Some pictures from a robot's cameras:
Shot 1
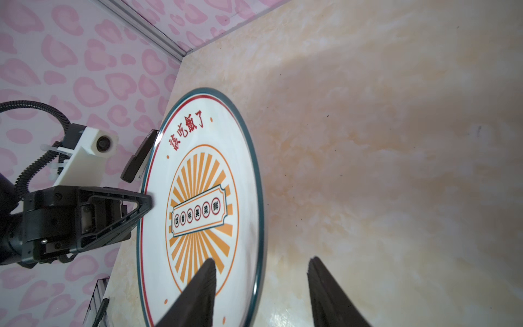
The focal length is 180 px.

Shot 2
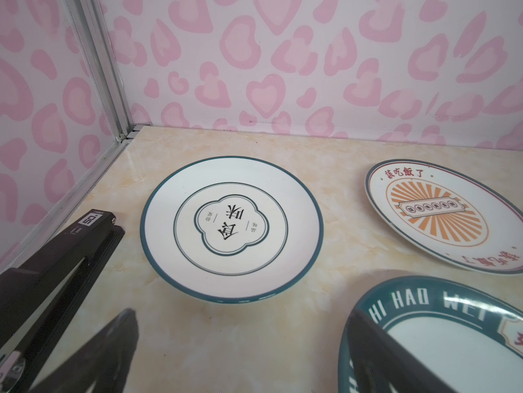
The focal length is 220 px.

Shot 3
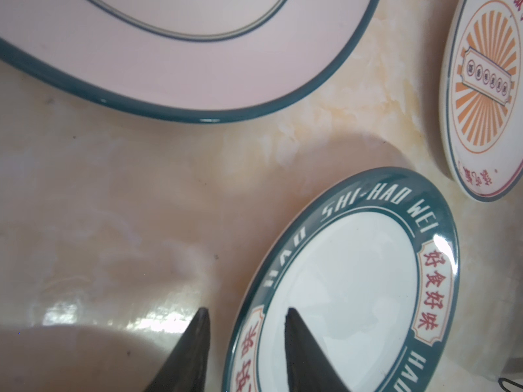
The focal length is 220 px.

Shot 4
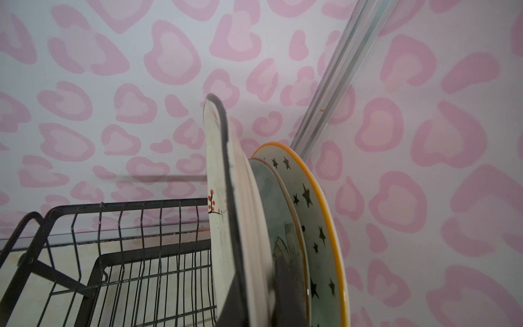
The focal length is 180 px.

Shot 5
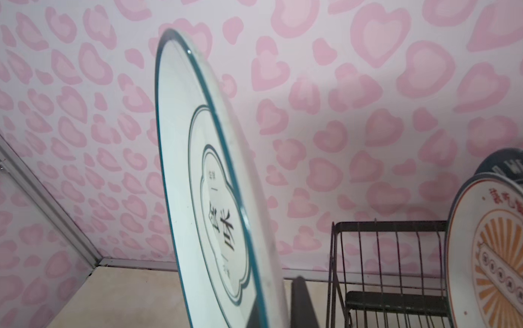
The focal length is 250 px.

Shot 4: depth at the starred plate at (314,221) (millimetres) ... 144
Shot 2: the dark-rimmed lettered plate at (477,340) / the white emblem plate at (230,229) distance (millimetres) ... 228
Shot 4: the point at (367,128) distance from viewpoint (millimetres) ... 270
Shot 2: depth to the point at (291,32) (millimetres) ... 362
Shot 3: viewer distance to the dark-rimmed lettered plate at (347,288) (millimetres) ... 157
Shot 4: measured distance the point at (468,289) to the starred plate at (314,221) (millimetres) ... 175
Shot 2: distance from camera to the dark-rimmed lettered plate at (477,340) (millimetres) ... 196
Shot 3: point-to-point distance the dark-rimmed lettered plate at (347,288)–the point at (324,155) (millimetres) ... 88
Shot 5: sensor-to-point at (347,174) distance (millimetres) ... 443
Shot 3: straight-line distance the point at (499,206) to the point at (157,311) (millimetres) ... 356
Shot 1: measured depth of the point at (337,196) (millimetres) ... 186
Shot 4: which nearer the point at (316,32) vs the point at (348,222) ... point at (316,32)
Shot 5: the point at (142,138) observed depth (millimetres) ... 548
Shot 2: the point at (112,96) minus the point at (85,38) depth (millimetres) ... 61
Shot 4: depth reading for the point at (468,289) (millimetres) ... 175
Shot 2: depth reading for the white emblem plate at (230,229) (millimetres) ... 250
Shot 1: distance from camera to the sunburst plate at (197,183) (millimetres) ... 161
